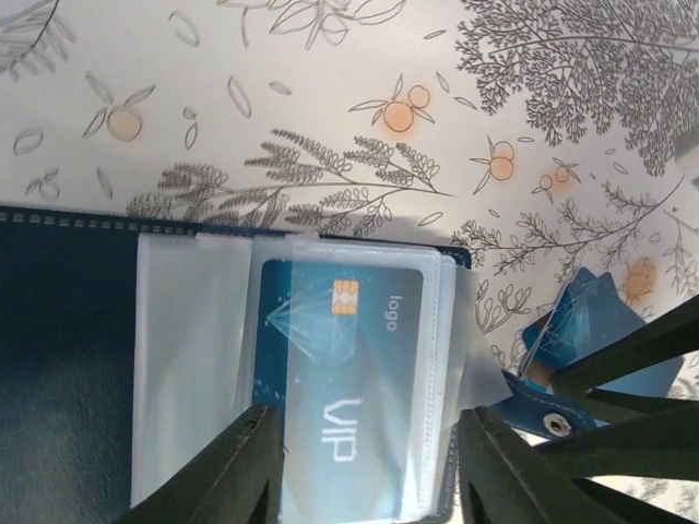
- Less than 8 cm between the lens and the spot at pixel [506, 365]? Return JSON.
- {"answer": false}
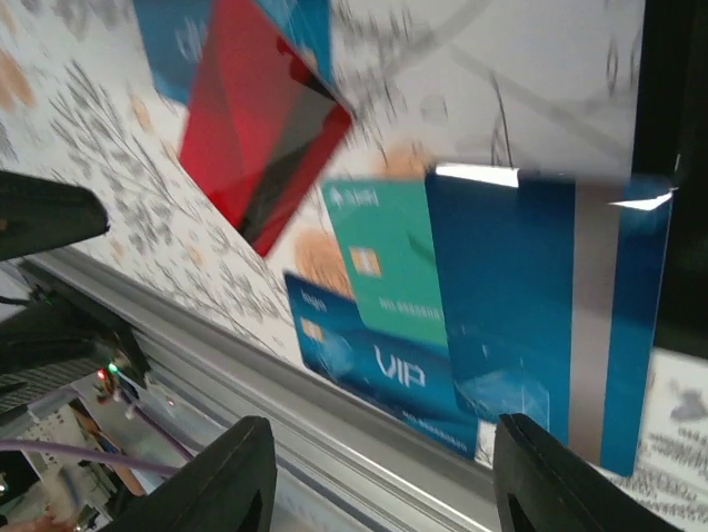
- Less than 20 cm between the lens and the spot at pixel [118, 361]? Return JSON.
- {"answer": false}
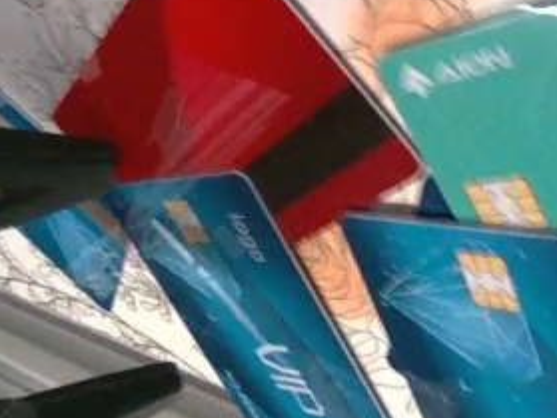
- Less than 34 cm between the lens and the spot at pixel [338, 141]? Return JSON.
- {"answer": true}
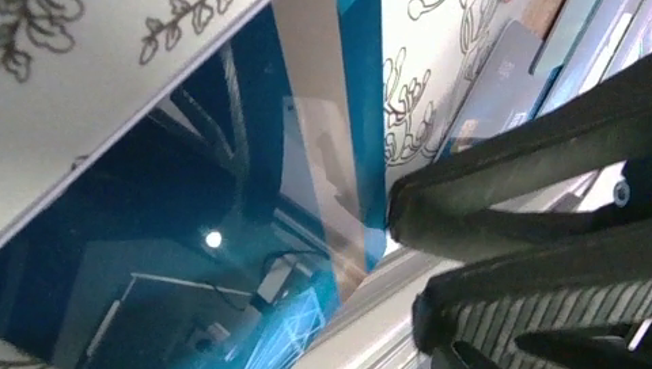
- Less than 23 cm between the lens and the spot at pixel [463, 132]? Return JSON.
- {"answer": true}
